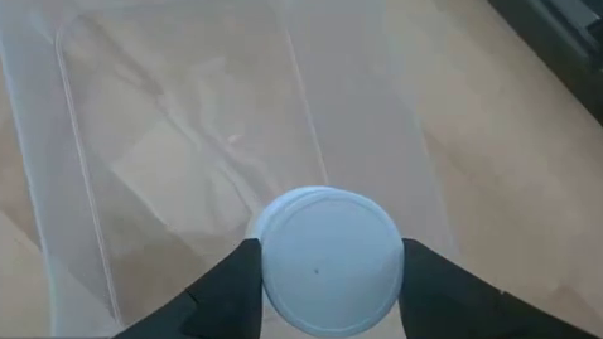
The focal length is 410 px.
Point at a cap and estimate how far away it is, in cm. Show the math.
Location: (331, 262)
Edges: (312, 186), (351, 335)
Size in pixels = √((351 - 312)² + (335 - 186)²) = 154 px
Actual size ≈ 3.6 cm
Depth = focal length × actual size / size in pixels = 410 × 3.6 / 154 = 9.6 cm
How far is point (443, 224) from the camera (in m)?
0.233
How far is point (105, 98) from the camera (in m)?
0.202
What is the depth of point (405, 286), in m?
0.095
